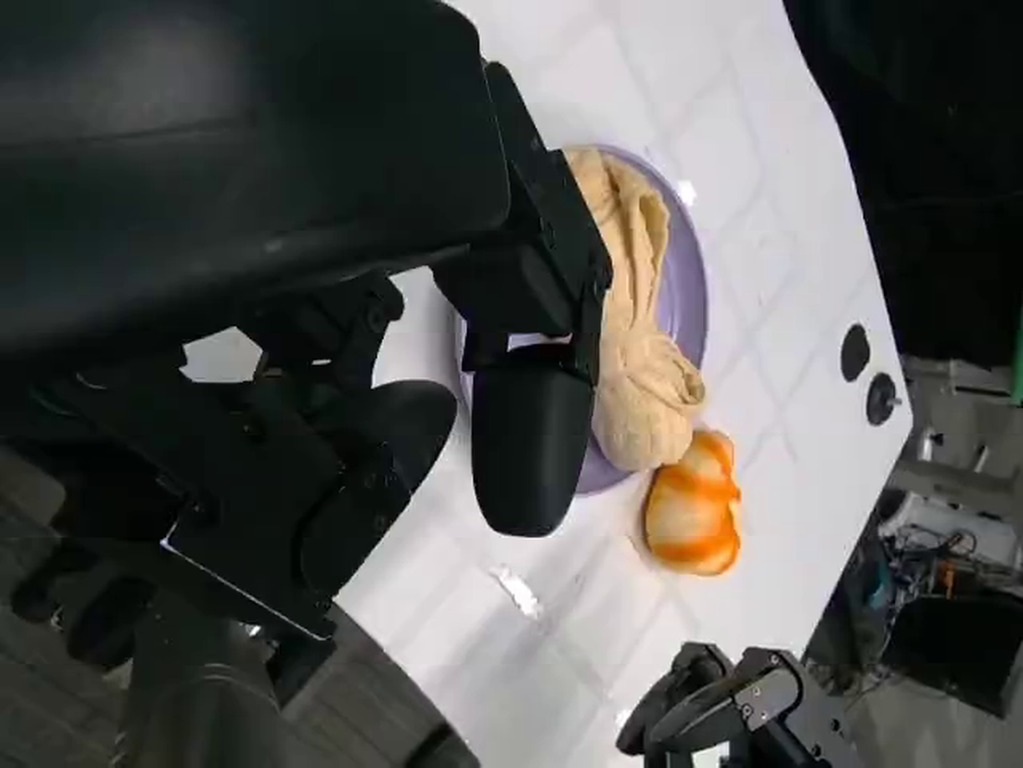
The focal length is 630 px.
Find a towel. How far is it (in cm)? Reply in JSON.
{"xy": [651, 388], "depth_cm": 35.5}
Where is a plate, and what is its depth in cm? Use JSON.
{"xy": [683, 280], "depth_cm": 42.2}
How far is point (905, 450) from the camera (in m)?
1.826
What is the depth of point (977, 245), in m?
0.812
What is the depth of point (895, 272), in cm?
90.8
